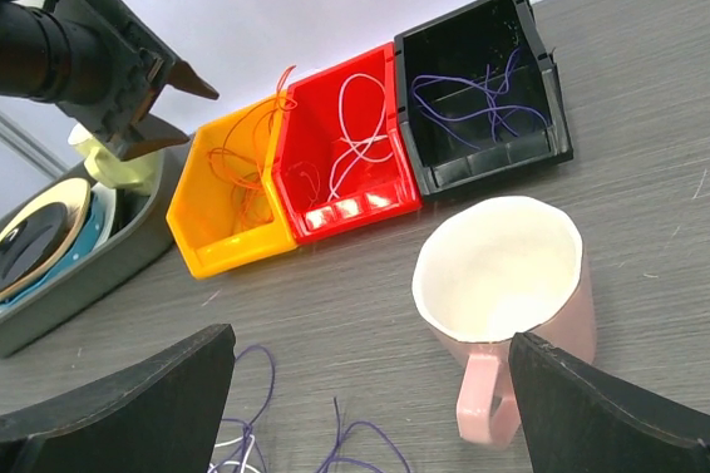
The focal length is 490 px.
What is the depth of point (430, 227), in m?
0.42
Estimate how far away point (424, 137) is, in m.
0.42
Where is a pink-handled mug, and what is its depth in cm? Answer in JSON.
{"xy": [499, 274], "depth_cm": 27.7}
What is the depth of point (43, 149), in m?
0.85
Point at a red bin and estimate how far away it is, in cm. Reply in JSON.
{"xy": [344, 177], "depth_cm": 50.8}
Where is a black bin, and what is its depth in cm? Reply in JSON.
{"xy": [469, 43], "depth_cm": 46.4}
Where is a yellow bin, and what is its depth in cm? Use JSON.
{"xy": [227, 225], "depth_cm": 52.4}
